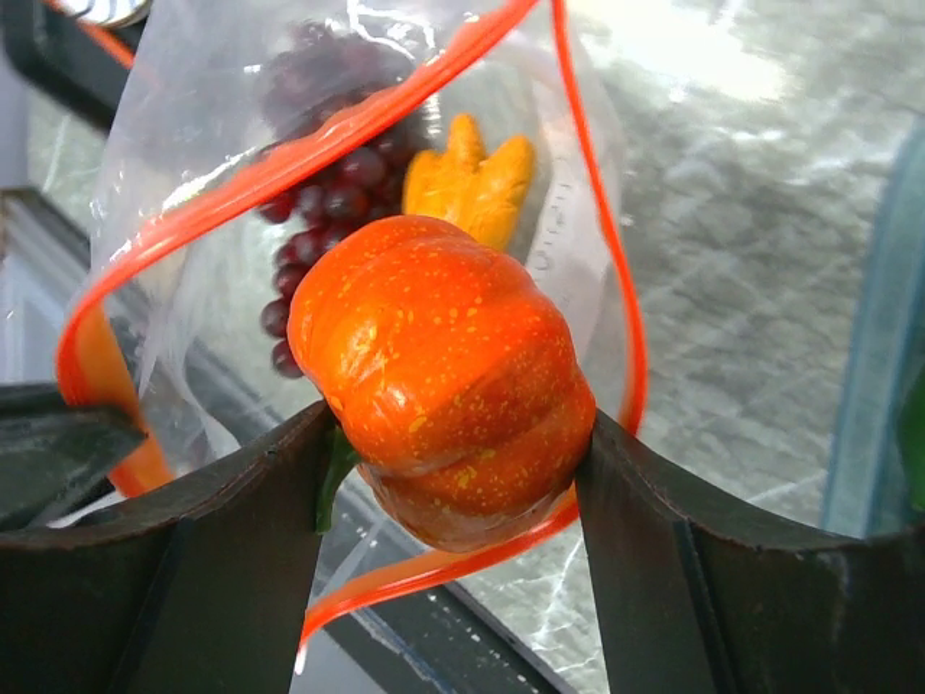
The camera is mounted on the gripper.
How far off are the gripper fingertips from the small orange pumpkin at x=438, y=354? ~4.5 cm
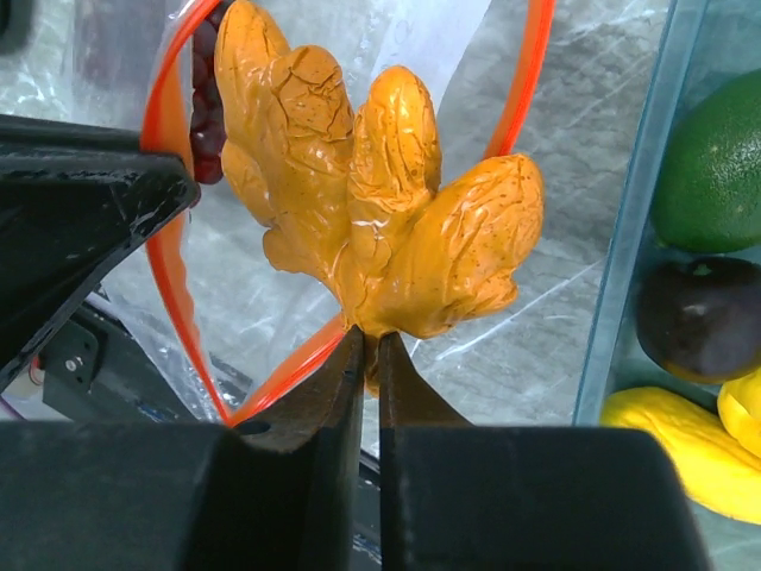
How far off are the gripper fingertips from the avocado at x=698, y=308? ~16.5 cm
